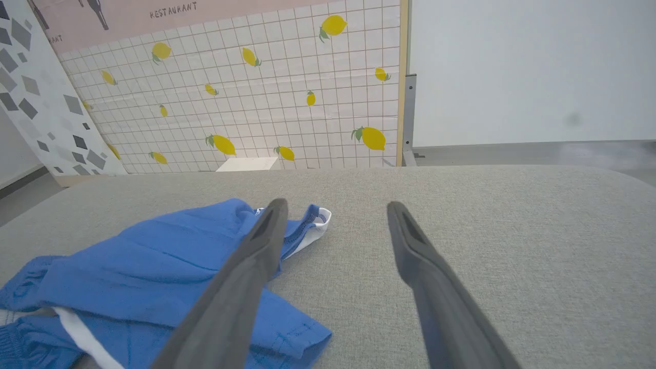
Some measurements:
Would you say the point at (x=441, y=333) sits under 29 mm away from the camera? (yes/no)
no
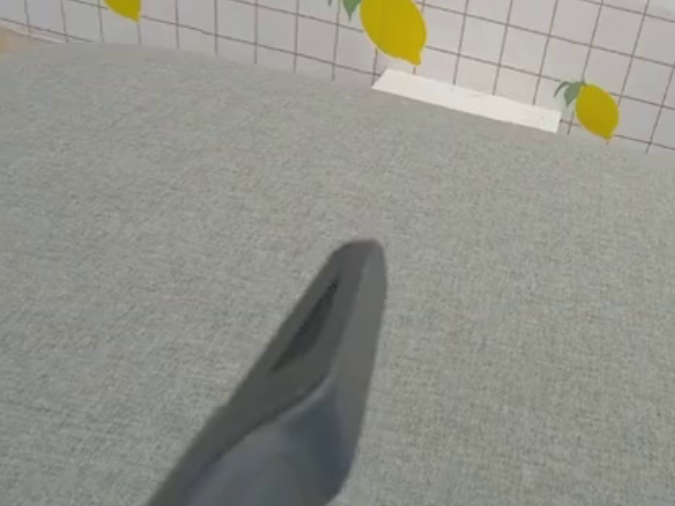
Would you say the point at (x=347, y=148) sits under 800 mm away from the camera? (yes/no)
yes
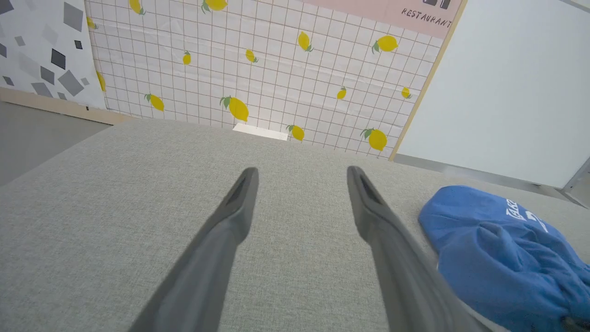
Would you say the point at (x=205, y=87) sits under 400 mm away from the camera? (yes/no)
no
